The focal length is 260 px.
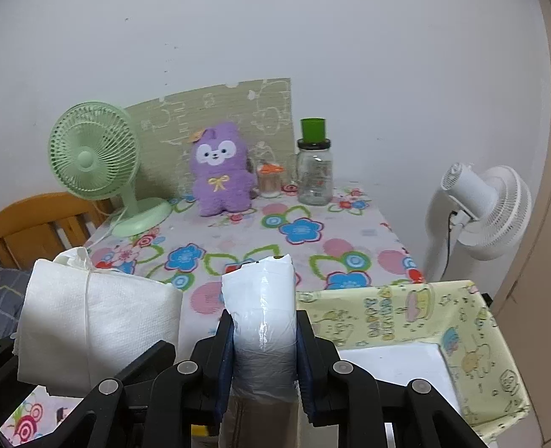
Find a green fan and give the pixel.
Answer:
(97, 161)

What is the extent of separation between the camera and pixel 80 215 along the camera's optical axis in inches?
26.81

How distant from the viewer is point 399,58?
20.59 inches

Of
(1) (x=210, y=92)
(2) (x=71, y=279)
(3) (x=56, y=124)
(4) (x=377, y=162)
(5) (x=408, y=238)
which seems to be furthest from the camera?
(5) (x=408, y=238)

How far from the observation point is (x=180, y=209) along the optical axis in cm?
62.0

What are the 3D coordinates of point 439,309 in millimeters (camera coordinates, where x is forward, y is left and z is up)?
(215, -168, -81)

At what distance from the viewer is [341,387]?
2.62 inches

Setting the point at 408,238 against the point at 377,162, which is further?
the point at 408,238

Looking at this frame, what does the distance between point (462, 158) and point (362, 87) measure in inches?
15.84

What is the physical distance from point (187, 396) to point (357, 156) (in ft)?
2.27

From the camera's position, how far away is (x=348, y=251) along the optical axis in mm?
422

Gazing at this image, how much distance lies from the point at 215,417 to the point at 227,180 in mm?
521

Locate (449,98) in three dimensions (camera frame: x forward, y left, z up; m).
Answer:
(0.564, -0.499, 0.377)

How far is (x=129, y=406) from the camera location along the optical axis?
0.175ft

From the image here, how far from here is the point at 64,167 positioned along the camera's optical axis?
15.66 inches

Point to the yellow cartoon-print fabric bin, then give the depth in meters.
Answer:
(473, 335), 0.178 meters

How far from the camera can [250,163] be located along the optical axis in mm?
663

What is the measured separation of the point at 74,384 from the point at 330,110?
67.8 centimetres

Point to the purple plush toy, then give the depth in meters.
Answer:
(221, 170), 0.547 meters

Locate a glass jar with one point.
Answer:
(314, 172)

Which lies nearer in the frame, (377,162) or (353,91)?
(353,91)
